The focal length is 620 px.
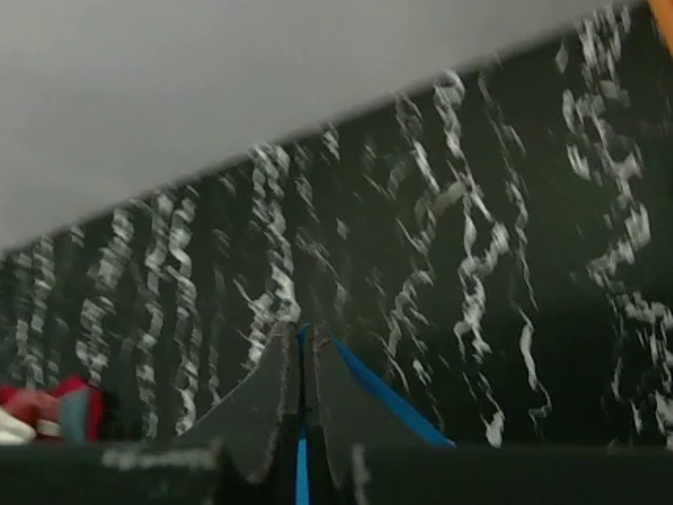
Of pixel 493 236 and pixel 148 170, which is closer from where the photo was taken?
pixel 493 236

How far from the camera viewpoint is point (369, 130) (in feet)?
2.098

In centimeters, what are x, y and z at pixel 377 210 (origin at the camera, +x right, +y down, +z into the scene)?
(3.9, -4.0, 60.2)

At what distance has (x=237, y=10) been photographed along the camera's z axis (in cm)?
51.6

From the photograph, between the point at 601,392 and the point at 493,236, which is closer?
the point at 601,392

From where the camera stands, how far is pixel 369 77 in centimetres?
61.6

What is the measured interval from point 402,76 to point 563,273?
25.6cm

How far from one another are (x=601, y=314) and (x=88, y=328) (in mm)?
593

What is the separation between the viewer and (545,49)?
56.9cm

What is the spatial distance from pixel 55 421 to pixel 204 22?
45.7 cm

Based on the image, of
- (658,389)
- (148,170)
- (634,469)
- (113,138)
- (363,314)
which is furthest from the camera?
(148,170)

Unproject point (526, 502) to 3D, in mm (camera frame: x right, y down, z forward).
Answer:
(10, 13, 32)

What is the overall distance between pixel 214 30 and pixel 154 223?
0.989 feet

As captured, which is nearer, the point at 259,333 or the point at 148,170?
the point at 259,333

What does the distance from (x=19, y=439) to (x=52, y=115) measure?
1.110 ft

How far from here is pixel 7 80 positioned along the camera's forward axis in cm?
56.9

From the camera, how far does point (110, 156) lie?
2.305 feet

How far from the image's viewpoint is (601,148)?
513 millimetres

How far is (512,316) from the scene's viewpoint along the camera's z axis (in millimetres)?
505

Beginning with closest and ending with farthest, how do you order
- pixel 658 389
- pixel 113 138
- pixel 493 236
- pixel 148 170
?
pixel 658 389, pixel 493 236, pixel 113 138, pixel 148 170

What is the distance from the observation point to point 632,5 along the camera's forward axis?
540 mm

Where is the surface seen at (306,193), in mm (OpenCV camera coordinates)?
(-32, -62, 654)
